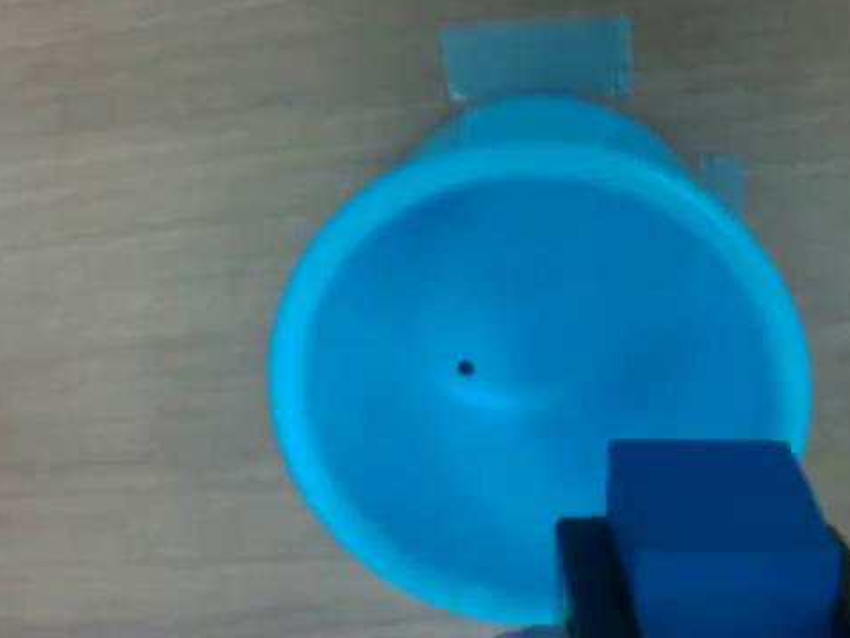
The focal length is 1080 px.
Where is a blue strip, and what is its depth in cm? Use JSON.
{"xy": [558, 57], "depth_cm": 25.6}
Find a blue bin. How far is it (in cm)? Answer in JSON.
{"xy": [535, 294], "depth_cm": 27.2}
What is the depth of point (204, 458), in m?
0.300
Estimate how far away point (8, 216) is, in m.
0.281
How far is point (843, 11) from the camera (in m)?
0.247
